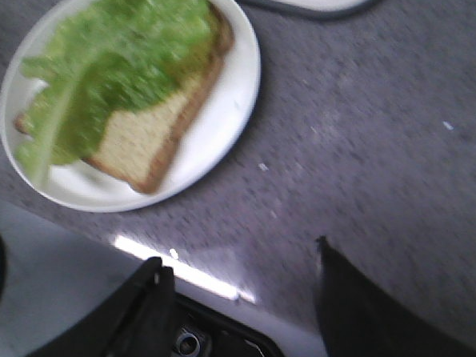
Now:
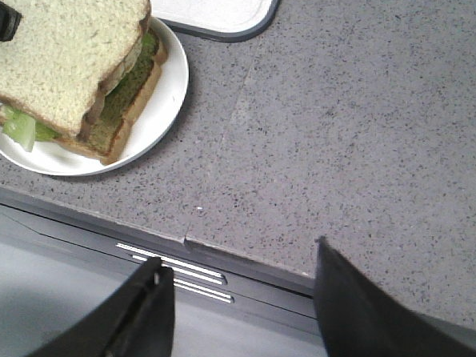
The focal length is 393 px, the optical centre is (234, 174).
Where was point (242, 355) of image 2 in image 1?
hidden
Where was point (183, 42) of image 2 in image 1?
[257, 22]
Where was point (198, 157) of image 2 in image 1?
[262, 189]
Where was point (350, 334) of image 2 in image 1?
on the gripper
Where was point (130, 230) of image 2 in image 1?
hidden
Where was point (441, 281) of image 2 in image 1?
out of view
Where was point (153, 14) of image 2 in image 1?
out of view
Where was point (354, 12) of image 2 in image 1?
out of view
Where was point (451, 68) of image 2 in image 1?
out of view
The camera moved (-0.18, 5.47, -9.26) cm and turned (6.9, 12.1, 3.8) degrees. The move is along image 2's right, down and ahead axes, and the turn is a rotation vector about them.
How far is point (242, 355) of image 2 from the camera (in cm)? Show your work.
Same point in image 1: hidden, so can't triangulate
Depth ~ 103.0 cm
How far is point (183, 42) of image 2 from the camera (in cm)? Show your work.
Same point in image 1: (257, 22)
Lens distortion: small
Corrected for the turn = (257, 22) rotated by (-6.9, -12.1, -3.8) degrees = (166, 74)
Shift in y = 74 - 42 = 32 px
Pixels from centre = 74 - 174 = -100 px
Depth = (focal length * move down - pixels from centre * move ahead) / shift = (393 * 5.47 - (-100) * (-9.26)) / 32 = (2149.71 - 926) / 32 = 1223.71 / 32 = 38.2 cm
